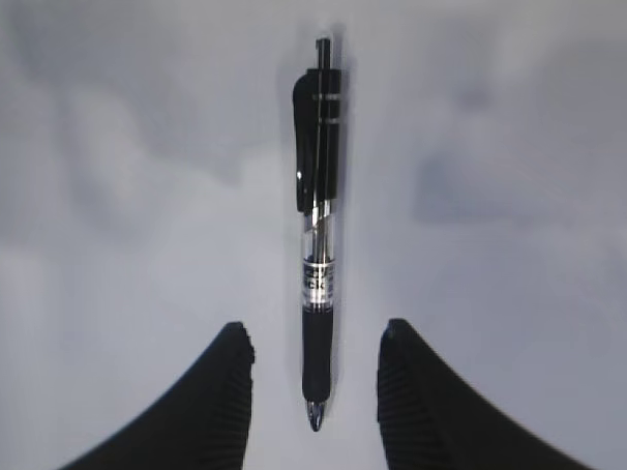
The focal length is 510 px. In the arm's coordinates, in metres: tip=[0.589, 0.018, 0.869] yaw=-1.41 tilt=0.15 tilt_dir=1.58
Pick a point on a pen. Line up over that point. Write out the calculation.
Pen: at (318, 270)
Spot straight below the gripper: (335, 226)
Gap right in the image ≈ -0.006 m
Gap up in the image ≈ -0.015 m
Image right, in the arm's axes = (cos(yaw), sin(yaw)) = (cos(-1.41), sin(-1.41)) = (0.160, -0.987)
Image up, in the arm's axes = (-sin(yaw), cos(yaw)) = (0.987, 0.160)
Move = gap right × image right + gap up × image up = -0.006 × (0.160, -0.987) + (-0.015) × (0.987, 0.160) = (-0.016, 0.004) m
Target = tip + move = (0.589, 0.018) + (-0.016, 0.004) = (0.573, 0.022) m
Distance to move = √((-0.016)² + 0.004²) = 0.016 m
Lined up already (within 0.02 m)? 0.016 < 0.02, so yes
